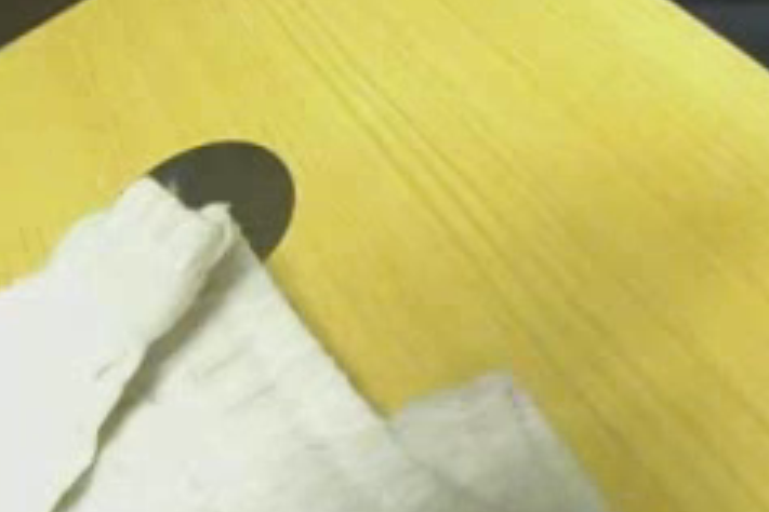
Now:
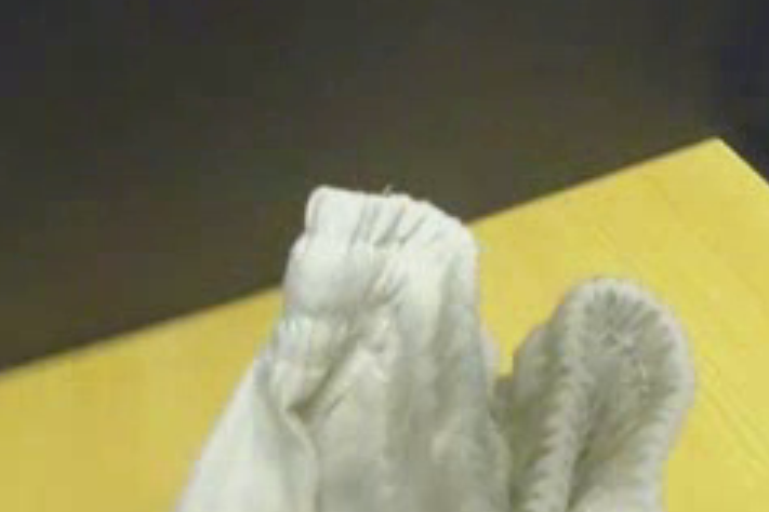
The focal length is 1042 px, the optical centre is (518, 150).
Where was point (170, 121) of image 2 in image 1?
out of view
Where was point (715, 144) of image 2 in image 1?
out of view
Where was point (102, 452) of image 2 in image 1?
out of view
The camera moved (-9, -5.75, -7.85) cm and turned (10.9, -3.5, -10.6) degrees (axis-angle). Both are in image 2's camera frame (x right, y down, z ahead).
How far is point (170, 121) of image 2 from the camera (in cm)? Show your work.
In image 1: out of view, so can't triangulate
Depth by eye ≈ 33.5 cm
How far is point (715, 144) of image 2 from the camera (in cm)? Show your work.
In image 1: out of view, so can't triangulate
Depth by eye ≈ 47.4 cm
